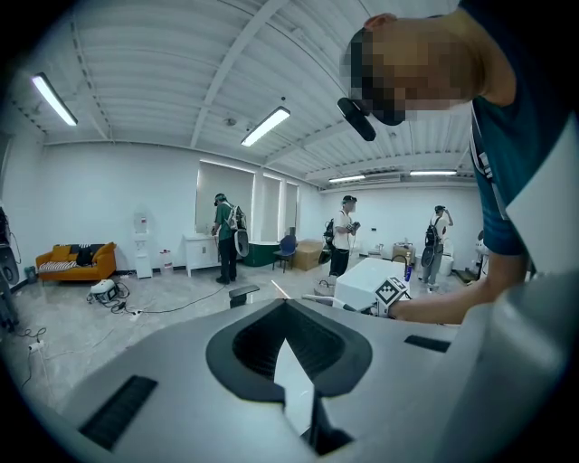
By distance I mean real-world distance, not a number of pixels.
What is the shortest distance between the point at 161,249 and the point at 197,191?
4.893 feet

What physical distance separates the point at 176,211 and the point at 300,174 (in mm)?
3801

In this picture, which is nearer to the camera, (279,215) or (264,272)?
(264,272)

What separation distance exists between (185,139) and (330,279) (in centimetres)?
378.8

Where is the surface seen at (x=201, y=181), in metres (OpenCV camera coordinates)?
(-1.969, -1.153, 2.774)

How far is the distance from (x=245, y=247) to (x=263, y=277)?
76.7 centimetres

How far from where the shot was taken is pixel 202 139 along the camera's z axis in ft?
7.65

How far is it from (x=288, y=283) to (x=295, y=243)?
103.1 centimetres

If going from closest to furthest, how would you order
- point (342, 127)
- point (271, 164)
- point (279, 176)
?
point (342, 127)
point (271, 164)
point (279, 176)

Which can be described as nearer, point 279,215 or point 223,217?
point 223,217

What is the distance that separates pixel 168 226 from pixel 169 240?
0.28m

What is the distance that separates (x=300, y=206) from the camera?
5095mm

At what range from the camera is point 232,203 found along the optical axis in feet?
11.09

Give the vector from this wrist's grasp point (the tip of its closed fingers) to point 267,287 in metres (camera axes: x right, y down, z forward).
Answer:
(-0.336, 0.930, 2.155)

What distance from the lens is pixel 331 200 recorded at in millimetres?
5099

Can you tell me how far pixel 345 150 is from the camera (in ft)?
9.05

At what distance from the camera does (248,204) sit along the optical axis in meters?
3.71

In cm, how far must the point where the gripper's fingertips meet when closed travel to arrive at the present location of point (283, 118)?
207.9

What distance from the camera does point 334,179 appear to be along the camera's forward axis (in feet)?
13.36

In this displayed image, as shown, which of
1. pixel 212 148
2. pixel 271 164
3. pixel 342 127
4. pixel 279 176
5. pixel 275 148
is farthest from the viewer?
pixel 279 176

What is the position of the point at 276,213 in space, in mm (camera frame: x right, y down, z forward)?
(-320, -554, 4411)

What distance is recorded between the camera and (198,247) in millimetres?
2392

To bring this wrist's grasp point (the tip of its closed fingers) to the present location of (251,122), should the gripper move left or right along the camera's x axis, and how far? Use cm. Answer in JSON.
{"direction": "left", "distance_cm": 56.6}

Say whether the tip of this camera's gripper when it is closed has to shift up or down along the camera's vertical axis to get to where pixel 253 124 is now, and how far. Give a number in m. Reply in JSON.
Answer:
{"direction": "up", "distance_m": 1.859}

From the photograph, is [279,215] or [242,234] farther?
[279,215]

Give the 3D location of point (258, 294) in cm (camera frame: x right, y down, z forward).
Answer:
(-43.7, 100.1, 200.8)

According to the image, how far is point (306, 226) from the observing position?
209.11 inches
